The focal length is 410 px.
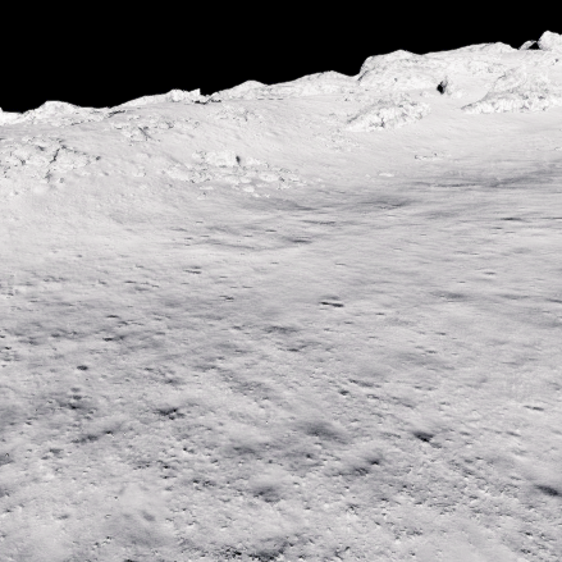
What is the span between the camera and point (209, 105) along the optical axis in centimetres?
4581

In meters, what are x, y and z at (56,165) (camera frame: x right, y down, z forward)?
(-16.51, -8.52, 28.21)

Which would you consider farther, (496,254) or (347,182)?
(347,182)

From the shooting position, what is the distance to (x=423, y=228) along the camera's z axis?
22.0 m

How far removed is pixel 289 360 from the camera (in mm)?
11859

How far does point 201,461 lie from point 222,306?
22.1 feet

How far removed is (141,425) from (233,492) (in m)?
2.88

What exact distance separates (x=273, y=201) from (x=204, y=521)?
22348 millimetres

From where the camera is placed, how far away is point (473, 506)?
26.4 feet

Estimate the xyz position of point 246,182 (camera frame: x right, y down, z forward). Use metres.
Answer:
(-2.69, -7.57, 30.39)

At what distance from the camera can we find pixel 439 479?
8.52 m

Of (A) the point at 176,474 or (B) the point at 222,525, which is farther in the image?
(A) the point at 176,474

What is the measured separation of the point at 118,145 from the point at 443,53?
60.8 meters

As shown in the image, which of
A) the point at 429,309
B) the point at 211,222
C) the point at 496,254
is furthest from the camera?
the point at 211,222

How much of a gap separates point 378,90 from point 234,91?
20320 mm

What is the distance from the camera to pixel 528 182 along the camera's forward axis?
30791 mm

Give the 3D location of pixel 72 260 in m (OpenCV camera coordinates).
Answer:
(-10.43, -1.07, 19.58)

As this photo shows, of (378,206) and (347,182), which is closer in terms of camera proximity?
(378,206)

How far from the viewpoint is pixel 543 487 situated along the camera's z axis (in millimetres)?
8515

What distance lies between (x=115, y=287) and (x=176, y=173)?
15.2 m

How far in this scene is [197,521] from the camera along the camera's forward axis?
24.7 ft

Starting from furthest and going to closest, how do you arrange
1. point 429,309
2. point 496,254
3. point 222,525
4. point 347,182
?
point 347,182 → point 496,254 → point 429,309 → point 222,525

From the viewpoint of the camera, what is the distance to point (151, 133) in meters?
36.7
